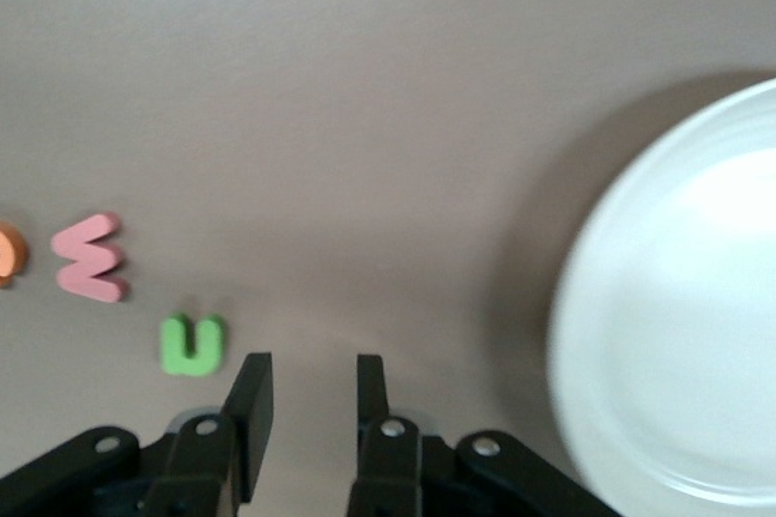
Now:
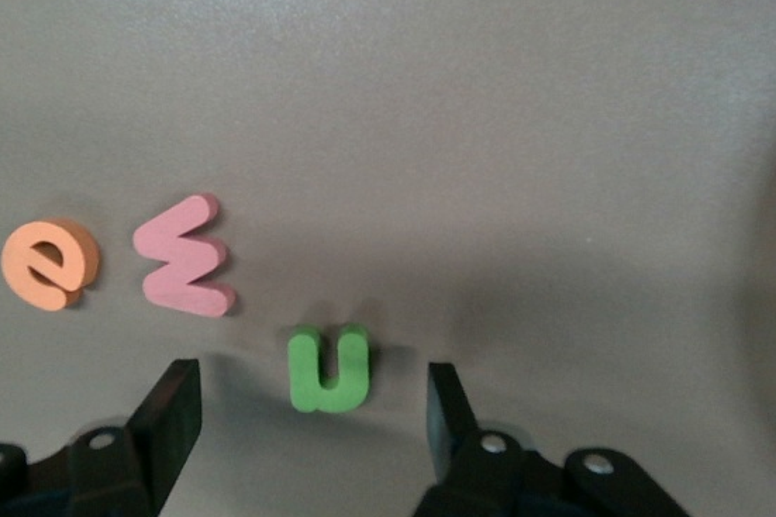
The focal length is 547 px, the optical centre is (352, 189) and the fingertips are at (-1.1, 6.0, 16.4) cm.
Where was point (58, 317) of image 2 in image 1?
out of view
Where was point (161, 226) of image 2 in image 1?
[73, 234]
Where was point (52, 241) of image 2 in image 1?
out of view
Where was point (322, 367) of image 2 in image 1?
[186, 343]
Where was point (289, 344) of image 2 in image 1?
[162, 325]
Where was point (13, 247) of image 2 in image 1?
out of view
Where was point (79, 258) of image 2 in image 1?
[10, 253]
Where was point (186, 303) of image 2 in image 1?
[89, 291]
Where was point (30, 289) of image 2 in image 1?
out of view
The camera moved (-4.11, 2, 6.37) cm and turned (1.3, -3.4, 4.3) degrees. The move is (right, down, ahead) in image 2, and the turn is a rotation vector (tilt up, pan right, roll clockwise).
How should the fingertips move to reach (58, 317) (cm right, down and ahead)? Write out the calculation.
Match in image 1: out of view, so can't triangulate
Depth ~ 16.9 cm
Right of the camera = (x - centre x) * depth / focal length = (58 - 352) * 16.9 / 547 = -9.1 cm
Down from the camera = (y - centre y) * depth / focal length = (317 - 189) * 16.9 / 547 = 4.0 cm
Offset = (right, down, depth) - fingertips = (-9.1, 4.0, 16.9) - (-1.1, 6.0, 16.4) = (-8.0, -2.0, 0.5) cm
Between the fingers? no
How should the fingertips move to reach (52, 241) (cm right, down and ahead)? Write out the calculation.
Match in image 1: out of view, so can't triangulate
Depth ~ 15.7 cm
Right of the camera = (x - centre x) * depth / focal length = (52 - 352) * 15.7 / 547 = -8.6 cm
Down from the camera = (y - centre y) * depth / focal length = (241 - 189) * 15.7 / 547 = 1.5 cm
Offset = (right, down, depth) - fingertips = (-8.6, 1.5, 15.7) - (-1.1, 6.0, 16.4) = (-7.5, -4.5, -0.7) cm
Between the fingers? no
